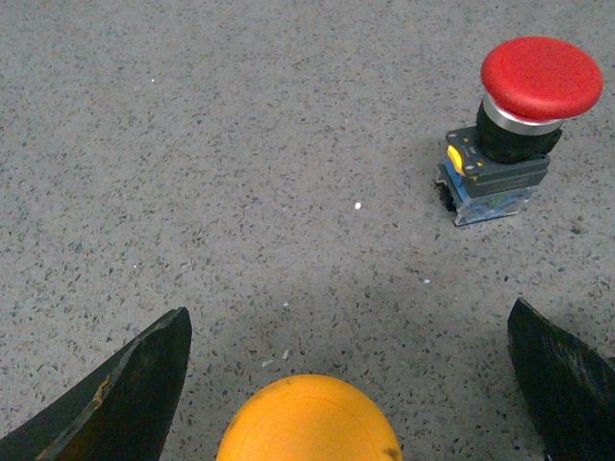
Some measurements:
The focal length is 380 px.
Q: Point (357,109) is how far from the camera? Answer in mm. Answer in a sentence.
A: I'd say 230mm.
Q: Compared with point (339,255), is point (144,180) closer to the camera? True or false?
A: False
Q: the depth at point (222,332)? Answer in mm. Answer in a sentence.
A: The camera is 165mm from point (222,332).
